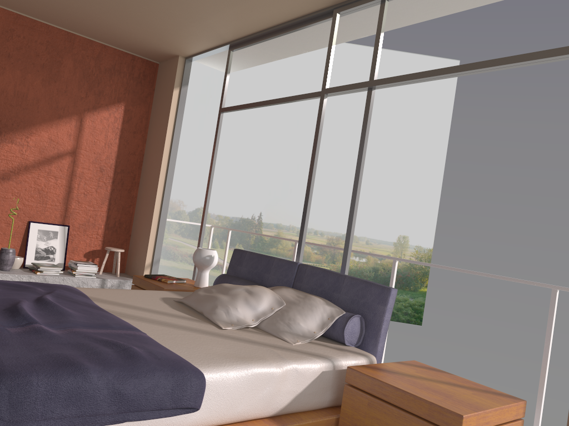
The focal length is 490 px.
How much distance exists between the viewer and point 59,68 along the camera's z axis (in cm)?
590

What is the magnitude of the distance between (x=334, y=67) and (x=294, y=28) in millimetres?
19470

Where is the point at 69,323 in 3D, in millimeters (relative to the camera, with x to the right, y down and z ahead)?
(-992, 511, 2270)

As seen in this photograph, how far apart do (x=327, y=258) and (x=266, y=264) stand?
19484 millimetres

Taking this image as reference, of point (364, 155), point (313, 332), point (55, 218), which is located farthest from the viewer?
point (55, 218)

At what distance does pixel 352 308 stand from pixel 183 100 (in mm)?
4194

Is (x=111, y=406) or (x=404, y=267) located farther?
(x=404, y=267)

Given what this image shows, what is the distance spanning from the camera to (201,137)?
2322 cm

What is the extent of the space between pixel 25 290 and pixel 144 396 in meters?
1.45

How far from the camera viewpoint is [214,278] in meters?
23.0

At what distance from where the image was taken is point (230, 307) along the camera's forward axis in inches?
117

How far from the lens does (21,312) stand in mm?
2218

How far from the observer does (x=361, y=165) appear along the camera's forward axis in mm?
3823

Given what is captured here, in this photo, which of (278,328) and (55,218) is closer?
(278,328)

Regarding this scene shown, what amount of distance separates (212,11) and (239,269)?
254 centimetres

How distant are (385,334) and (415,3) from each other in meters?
2.71

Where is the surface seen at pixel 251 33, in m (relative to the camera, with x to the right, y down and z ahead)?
(-0.34, -1.88, 5.16)

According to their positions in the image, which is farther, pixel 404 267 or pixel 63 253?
pixel 404 267

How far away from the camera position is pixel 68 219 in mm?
6093

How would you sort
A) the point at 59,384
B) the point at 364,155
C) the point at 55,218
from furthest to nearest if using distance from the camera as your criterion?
the point at 55,218, the point at 364,155, the point at 59,384

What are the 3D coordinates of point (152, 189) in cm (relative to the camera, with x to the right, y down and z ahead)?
(-169, -29, 630)

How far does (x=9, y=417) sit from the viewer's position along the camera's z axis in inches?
60.1

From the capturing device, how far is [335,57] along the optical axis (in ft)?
76.7
